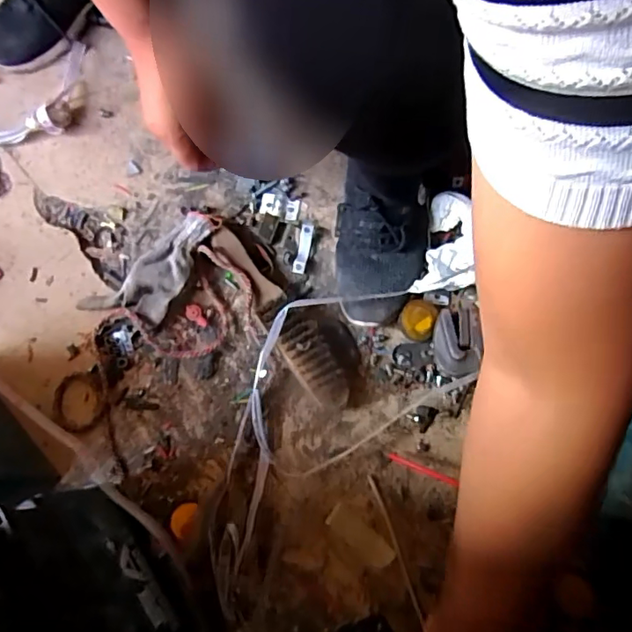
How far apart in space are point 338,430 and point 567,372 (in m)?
0.349

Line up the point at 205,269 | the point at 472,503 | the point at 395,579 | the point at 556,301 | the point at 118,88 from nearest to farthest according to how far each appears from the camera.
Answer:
the point at 556,301
the point at 472,503
the point at 395,579
the point at 205,269
the point at 118,88

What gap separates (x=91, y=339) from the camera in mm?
590

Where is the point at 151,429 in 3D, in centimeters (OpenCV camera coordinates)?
(-17.3, 11.9, 57.0)

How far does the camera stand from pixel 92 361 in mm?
588

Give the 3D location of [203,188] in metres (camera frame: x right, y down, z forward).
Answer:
(-0.133, -0.151, 0.641)

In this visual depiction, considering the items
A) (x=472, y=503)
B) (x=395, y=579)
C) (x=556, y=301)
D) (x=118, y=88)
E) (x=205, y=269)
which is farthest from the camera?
(x=118, y=88)

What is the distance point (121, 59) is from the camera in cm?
69.6

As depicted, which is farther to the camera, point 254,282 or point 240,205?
point 240,205

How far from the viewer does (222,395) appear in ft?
1.897

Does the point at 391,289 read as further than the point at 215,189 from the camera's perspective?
No

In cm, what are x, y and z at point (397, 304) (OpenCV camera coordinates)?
(8.6, -1.2, 56.9)

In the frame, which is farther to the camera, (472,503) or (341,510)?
(341,510)

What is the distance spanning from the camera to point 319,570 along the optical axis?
1.739 ft

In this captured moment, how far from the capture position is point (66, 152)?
661 millimetres

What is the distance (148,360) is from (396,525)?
12.28 inches

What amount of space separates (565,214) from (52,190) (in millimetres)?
617

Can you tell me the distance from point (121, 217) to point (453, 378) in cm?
41.5

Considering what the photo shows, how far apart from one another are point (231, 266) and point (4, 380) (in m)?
0.275

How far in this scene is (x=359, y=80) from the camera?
28.6cm

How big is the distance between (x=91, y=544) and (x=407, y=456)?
0.300m

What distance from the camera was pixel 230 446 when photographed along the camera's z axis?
22.12 inches

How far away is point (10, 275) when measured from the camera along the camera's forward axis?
62.0 cm
